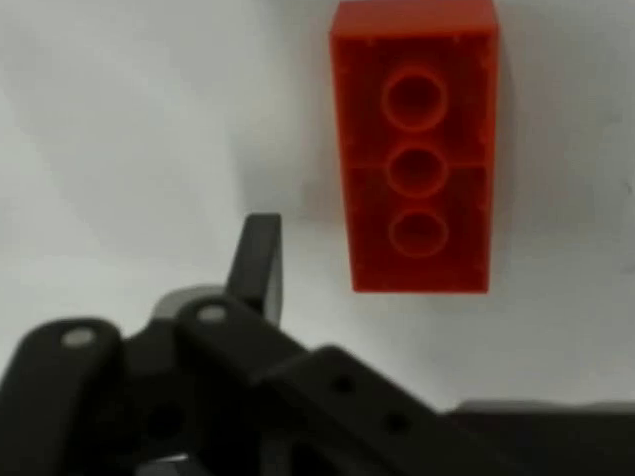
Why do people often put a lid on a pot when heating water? A lid traps heat so the water boils faster.
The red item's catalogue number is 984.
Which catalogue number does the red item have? 984
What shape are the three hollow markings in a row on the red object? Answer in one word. Circular
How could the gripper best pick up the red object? Grip it by its opposite sides
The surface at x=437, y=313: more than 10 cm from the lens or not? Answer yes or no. yes
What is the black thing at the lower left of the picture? A robot gripper
